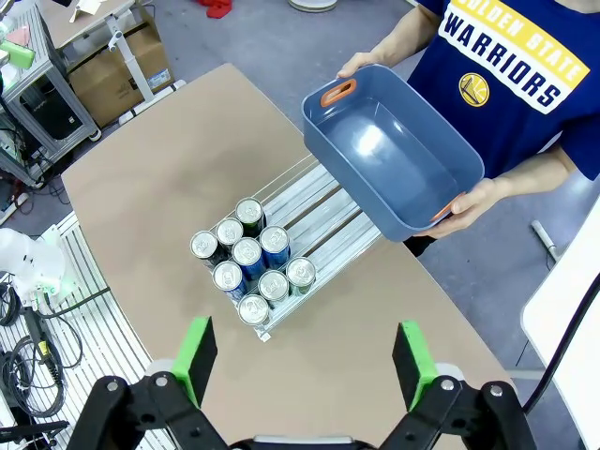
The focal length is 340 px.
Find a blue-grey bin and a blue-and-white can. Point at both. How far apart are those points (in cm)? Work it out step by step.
Blue-grey bin: pixel (388, 147), depth ≈ 59.1 cm
Blue-and-white can: pixel (274, 239), depth ≈ 58.9 cm
Gap in the image plane ≈ 26.7 cm
Depth gap = 59.1 − 58.9 = 0.2 cm
Straight-line distance = √(gap in the image plane² + depth gap²) = √(26.7² + 0.2²) = 26.7 cm
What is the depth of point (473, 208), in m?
0.481
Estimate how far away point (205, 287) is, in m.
0.699
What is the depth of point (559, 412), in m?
1.392
